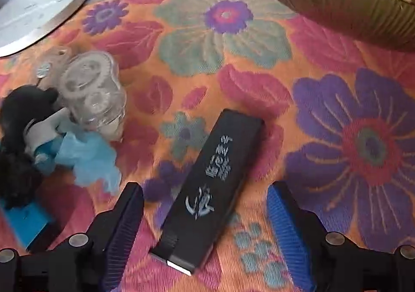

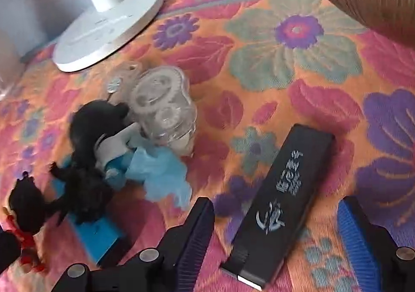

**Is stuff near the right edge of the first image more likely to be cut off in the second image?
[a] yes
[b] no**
[a]

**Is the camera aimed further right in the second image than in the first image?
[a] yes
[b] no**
[b]

